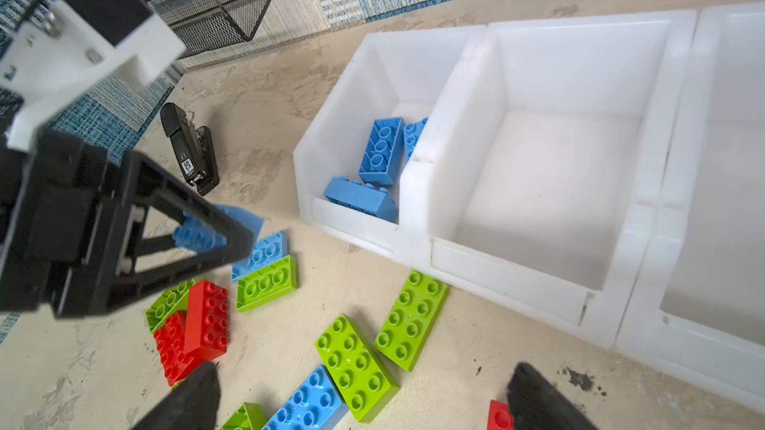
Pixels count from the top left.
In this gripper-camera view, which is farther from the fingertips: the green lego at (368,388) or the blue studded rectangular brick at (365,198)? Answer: blue studded rectangular brick
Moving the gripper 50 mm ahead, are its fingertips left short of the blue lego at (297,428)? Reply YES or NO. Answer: YES.
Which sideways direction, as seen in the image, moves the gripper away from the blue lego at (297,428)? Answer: right
